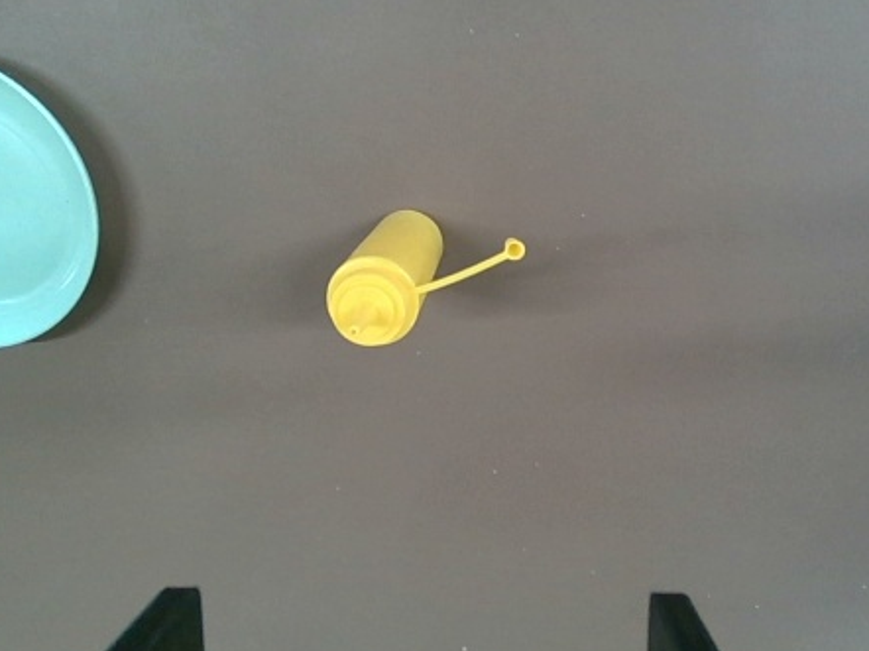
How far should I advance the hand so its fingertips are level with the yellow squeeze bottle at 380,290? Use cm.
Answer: roughly 22.2 cm
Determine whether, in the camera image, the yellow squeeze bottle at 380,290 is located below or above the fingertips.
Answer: above
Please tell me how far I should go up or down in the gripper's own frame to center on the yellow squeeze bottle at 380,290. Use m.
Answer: 0.056 m up
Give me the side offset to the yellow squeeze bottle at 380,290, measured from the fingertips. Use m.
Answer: 0.038 m left
